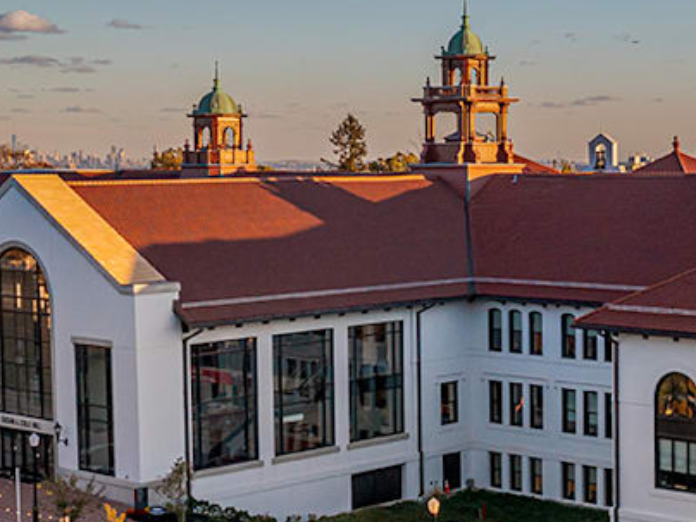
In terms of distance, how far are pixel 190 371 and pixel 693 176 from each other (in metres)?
19.1

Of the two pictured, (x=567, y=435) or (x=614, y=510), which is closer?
(x=614, y=510)

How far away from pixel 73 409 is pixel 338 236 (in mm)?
10818

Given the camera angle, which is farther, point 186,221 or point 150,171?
point 150,171

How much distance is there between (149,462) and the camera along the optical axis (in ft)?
142

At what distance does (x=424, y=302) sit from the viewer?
4921cm

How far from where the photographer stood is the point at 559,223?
5247cm

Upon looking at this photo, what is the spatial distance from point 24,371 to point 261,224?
8698 mm

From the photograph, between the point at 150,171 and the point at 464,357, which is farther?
the point at 150,171

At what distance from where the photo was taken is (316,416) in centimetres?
4647

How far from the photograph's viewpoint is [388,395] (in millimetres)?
48478

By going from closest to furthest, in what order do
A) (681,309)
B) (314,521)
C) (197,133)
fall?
(681,309)
(314,521)
(197,133)

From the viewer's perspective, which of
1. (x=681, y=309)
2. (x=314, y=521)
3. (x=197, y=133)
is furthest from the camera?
(x=197, y=133)

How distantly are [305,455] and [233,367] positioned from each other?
12.2 feet

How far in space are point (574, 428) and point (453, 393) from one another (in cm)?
470

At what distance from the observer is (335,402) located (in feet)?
154

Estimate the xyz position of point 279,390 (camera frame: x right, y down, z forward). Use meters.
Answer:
(-2.01, 3.92, 45.70)

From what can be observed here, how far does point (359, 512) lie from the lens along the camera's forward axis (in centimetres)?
4719

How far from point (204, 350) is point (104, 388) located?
3030mm

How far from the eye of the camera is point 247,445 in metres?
45.0

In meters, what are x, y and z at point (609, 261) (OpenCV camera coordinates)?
(8.69, -0.01, 49.01)

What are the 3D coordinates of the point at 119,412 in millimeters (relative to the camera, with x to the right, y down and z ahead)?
(-6428, 4343, 43759)

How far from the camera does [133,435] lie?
43.3m
